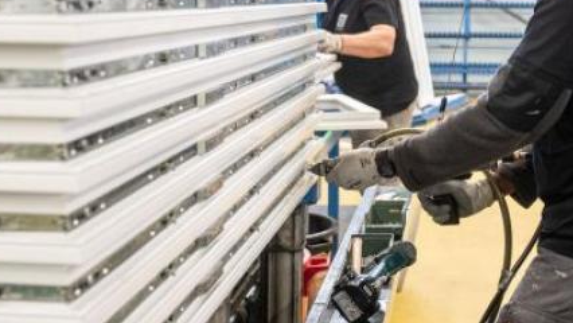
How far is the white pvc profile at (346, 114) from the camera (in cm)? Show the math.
Edge pixels: (315, 122), (385, 123)
True size ≈ 26.9 cm
Size in pixels = √((385 - 315)² + (123 - 122)²) = 70 px
Focal length ≈ 860 px
Depth = focal length · true size / size in pixels = 860 · 26.9 / 70 = 330.5 cm
